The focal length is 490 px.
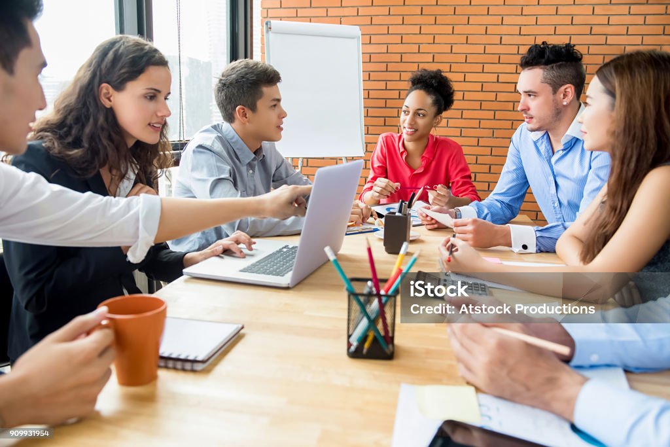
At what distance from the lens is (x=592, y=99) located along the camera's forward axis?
4.83 feet

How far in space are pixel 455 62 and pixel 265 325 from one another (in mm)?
3898

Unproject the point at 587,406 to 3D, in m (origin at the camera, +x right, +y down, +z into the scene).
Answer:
(0.33, 0.24, 0.64)

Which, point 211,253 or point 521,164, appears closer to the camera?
point 211,253

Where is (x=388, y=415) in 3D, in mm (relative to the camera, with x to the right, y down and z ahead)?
(73, 259, 658)

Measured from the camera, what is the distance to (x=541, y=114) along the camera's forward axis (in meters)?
2.40

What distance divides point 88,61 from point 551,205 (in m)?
2.13

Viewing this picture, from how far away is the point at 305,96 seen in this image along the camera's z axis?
12.2ft

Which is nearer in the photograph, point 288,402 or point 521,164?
point 288,402

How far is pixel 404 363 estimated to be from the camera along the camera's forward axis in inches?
31.8

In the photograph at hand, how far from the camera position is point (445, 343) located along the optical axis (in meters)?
0.89

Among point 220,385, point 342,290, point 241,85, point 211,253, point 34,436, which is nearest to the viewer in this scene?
point 34,436

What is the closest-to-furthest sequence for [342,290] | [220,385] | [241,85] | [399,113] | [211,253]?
[220,385] < [342,290] < [211,253] < [241,85] < [399,113]

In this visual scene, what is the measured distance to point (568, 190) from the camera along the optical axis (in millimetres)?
2291

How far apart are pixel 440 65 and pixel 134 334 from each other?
4.15 metres

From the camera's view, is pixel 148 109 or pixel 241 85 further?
pixel 241 85

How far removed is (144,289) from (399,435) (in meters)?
2.16

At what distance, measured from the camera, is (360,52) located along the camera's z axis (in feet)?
12.9

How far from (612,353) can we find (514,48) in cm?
392

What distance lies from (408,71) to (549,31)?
1203 mm

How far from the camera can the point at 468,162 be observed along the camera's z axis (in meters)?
4.48

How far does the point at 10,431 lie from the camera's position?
1.92ft

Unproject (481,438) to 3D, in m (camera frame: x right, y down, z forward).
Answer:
(0.18, 0.26, 0.58)
